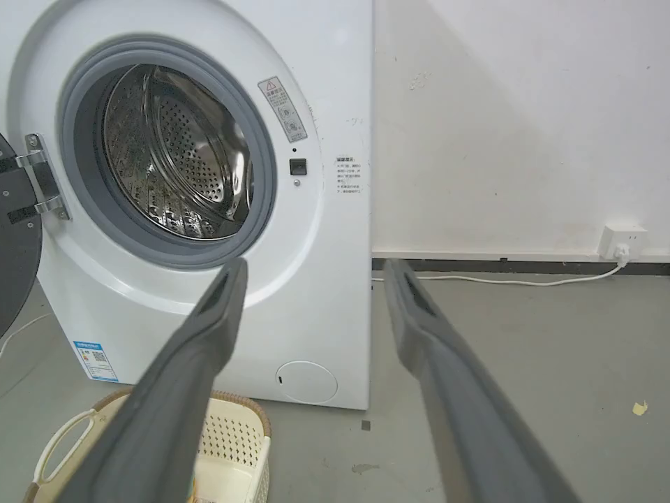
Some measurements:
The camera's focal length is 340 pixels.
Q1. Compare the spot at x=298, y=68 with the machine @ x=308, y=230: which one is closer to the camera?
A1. spot at x=298, y=68

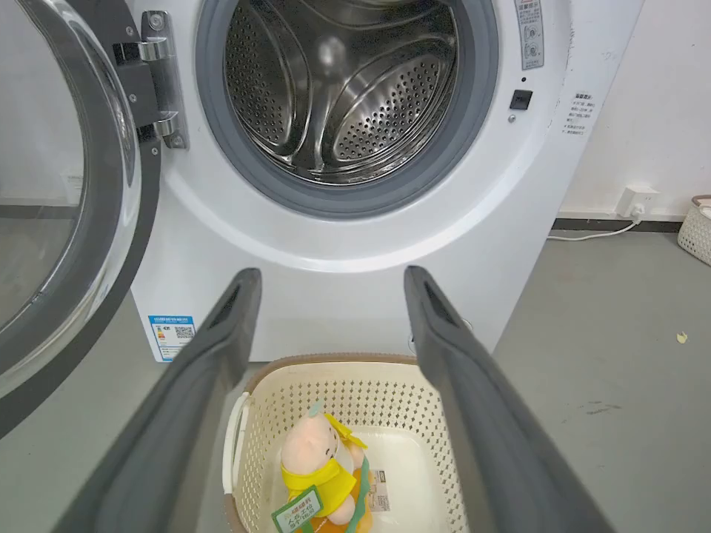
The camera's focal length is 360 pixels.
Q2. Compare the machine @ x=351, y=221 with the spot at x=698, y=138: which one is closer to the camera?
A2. machine @ x=351, y=221

